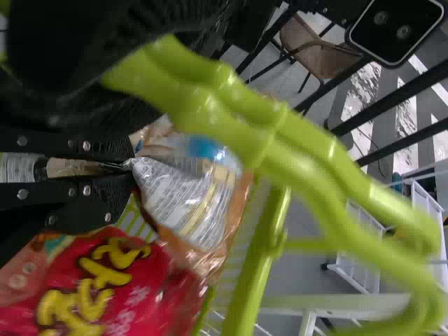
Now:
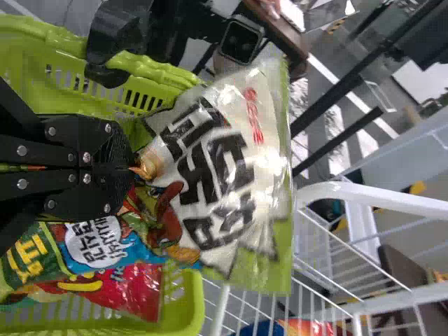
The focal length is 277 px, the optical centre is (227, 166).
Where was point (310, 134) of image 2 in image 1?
[376, 123]
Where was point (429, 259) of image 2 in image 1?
out of view
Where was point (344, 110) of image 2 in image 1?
[419, 100]
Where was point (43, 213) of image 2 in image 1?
on the gripper
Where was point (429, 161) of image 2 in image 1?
out of view
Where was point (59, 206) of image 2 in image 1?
on the gripper
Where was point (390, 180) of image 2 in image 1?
out of view
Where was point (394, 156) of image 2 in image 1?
out of view
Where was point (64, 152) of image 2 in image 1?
on the gripper
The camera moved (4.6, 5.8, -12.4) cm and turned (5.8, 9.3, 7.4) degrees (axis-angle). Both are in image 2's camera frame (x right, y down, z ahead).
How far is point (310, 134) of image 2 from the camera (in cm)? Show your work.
In image 1: (376, 123)
Lens distortion: small
Without the rotation = (376, 123) rotated by (-5.8, -9.3, -7.4) degrees = (317, 139)
Parallax in x = 317 - 310 = 7 px, too small to triangulate
Depth ≈ 305.7 cm
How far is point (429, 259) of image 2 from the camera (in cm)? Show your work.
In image 1: out of view, so can't triangulate
Depth ≈ 132.7 cm
